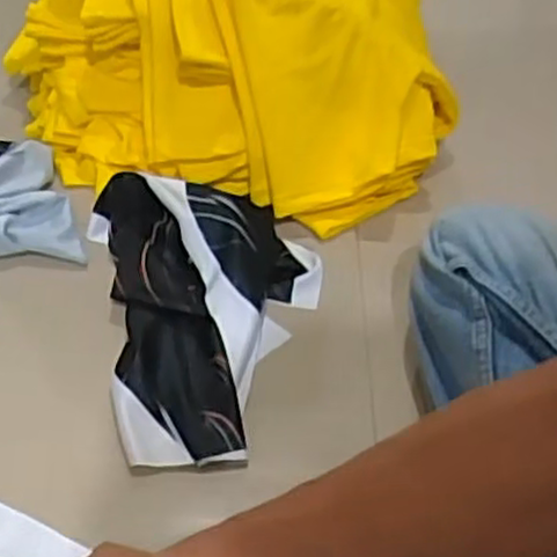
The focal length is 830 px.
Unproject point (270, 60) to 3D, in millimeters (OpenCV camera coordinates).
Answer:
(-10, -221, 843)

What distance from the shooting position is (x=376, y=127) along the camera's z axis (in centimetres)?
89.4

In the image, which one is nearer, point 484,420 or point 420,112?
point 484,420

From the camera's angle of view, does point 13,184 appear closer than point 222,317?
No

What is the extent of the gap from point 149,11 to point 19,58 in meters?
0.242

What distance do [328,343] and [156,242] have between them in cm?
19.2

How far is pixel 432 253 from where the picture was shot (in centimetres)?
72.3

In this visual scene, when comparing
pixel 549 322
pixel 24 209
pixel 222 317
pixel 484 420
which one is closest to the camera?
pixel 484 420

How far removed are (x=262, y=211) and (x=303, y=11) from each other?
0.209 metres

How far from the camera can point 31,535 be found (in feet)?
1.996

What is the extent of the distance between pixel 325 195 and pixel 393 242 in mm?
86

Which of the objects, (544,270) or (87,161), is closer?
(544,270)

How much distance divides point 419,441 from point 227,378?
31.2 centimetres

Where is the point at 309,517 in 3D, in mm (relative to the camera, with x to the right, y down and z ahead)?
(15, 123, 434)

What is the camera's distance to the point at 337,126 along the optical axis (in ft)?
2.887

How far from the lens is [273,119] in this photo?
856 millimetres

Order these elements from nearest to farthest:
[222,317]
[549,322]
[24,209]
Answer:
[549,322], [222,317], [24,209]

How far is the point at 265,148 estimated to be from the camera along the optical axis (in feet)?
2.794

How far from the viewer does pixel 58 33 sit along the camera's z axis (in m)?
0.956

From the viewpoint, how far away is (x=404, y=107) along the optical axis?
0.912 meters

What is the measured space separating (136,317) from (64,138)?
298 millimetres

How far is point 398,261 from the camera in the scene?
85.7 cm

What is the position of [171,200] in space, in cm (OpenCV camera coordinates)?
(-10.8, -7.9, 82.8)
